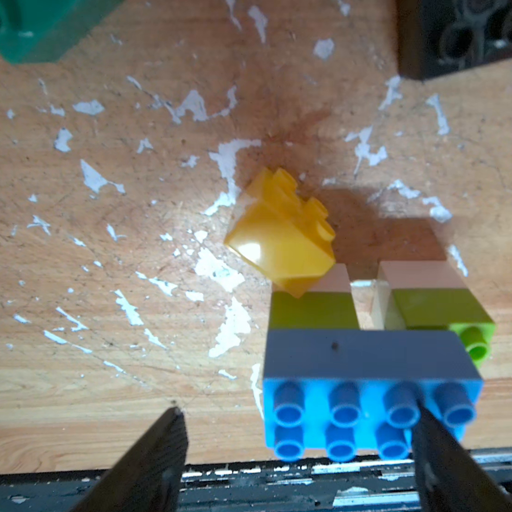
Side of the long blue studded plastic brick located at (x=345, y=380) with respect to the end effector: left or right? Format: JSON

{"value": "right"}

